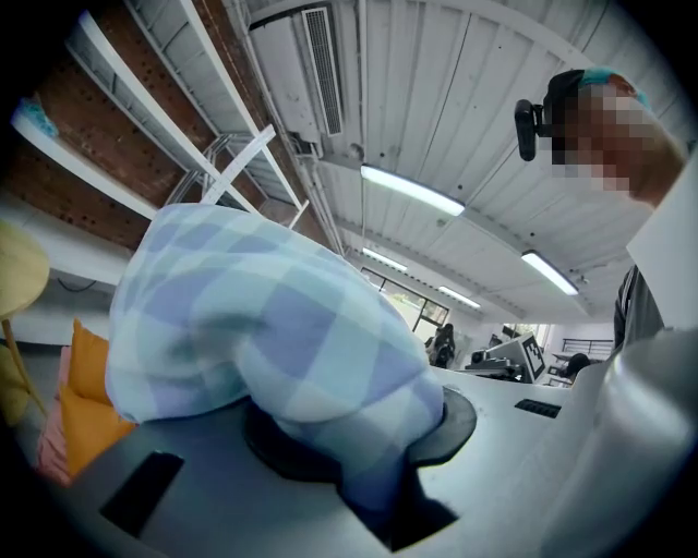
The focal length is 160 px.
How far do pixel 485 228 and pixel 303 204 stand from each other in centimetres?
233.2

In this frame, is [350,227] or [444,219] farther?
[350,227]

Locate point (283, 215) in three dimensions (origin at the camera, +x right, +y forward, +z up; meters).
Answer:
(-1.064, 2.305, 0.957)

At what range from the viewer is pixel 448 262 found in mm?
3455

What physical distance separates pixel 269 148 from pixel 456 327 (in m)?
6.39

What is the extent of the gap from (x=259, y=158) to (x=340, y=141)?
1.22 metres

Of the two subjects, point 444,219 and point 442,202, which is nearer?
point 442,202

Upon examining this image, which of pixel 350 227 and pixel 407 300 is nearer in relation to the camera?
pixel 350 227

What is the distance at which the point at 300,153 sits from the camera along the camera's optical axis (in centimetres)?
193.0

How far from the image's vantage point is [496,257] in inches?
93.92

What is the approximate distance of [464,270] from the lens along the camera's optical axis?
3418mm

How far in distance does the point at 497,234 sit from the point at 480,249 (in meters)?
0.84

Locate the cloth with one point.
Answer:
(262,317)

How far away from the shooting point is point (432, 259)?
3747 millimetres

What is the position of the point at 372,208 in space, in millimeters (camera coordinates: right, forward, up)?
(372, 3029, 1342)

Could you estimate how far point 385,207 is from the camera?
110.88 inches

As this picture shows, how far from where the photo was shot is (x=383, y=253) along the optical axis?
14.013ft

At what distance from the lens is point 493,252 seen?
91.16 inches
